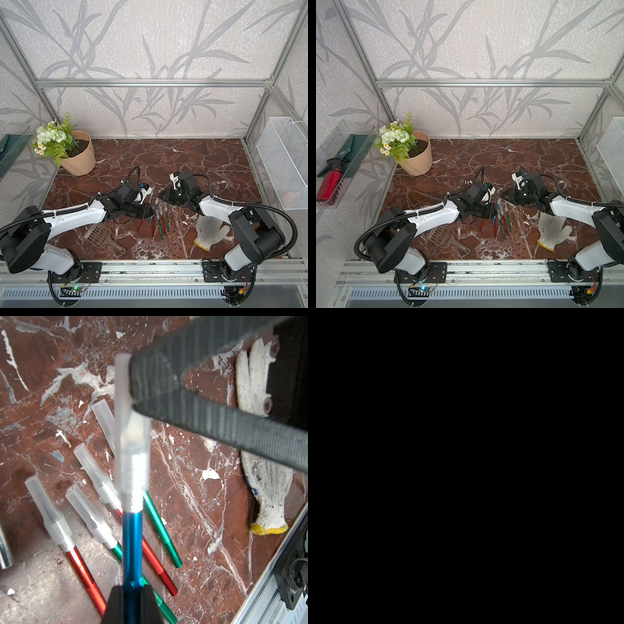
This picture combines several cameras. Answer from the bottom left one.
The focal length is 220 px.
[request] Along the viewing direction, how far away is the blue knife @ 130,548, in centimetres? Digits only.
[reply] 8
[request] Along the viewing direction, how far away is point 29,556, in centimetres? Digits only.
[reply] 12
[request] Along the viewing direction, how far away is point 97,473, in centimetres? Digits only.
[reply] 14
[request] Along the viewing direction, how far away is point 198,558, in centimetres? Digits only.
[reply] 22
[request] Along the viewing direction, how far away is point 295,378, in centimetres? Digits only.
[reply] 9
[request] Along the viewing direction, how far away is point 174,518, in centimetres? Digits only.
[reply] 20
